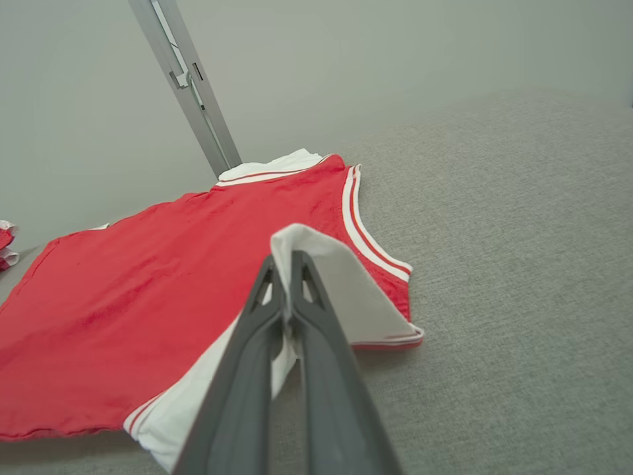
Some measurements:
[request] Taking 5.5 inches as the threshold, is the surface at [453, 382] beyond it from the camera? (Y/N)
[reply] Y.
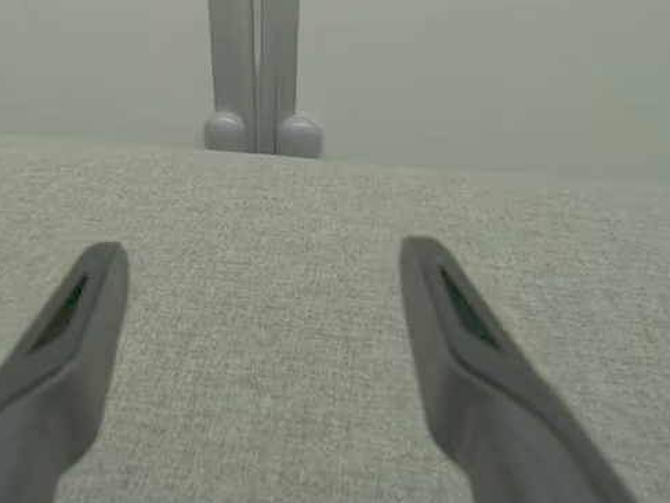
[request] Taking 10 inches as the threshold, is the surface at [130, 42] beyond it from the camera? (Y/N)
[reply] Y.
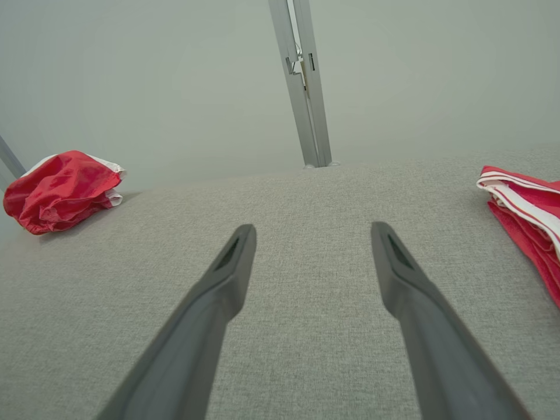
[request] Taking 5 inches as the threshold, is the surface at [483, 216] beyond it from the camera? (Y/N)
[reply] Y.
